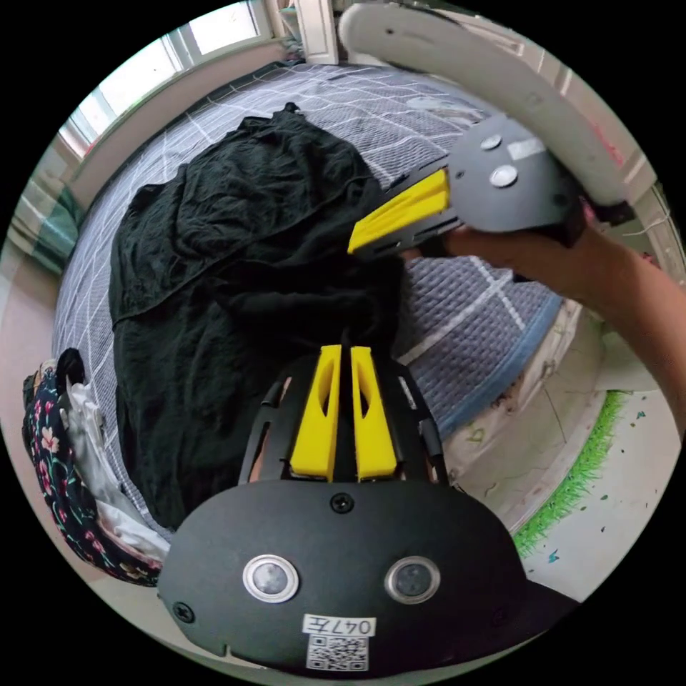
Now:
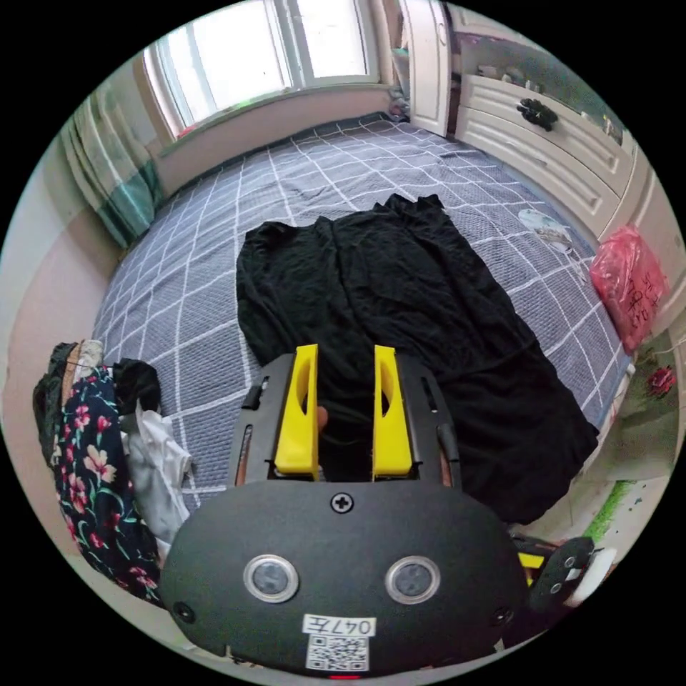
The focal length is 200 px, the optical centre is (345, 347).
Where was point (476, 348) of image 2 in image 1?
[298, 203]
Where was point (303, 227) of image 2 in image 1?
[170, 180]
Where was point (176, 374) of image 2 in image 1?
[89, 346]
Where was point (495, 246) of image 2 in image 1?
[359, 123]
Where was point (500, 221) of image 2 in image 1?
[377, 107]
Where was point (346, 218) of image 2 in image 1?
[200, 154]
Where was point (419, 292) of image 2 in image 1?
[238, 179]
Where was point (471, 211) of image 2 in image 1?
[339, 106]
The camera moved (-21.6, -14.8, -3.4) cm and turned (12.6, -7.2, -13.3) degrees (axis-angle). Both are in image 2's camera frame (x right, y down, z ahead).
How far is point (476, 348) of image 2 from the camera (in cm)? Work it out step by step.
Match in image 1: (298, 203)
Lens distortion: too large to triangulate
Estimated depth ≈ 30.1 cm
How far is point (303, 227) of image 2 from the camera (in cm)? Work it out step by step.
Match in image 1: (170, 180)
Lens distortion: too large to triangulate
Estimated depth ≈ 48.9 cm
